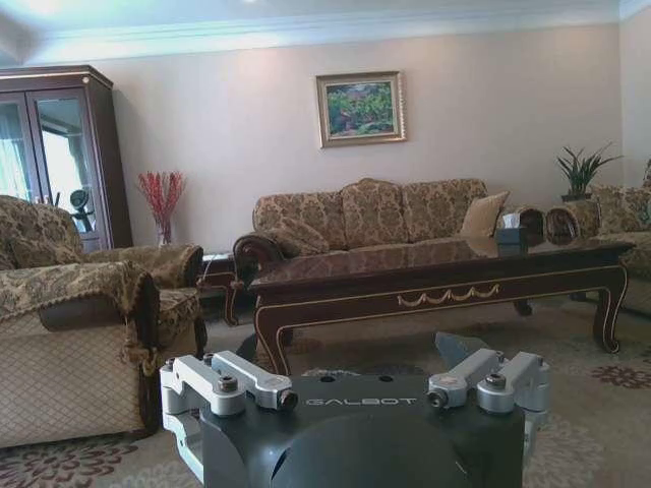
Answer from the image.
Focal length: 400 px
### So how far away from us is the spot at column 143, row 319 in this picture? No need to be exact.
1.5 metres

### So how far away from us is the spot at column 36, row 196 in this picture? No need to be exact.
3.1 metres

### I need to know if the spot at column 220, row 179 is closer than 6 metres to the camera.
yes

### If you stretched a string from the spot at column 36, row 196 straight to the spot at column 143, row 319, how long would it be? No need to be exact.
2.3 metres

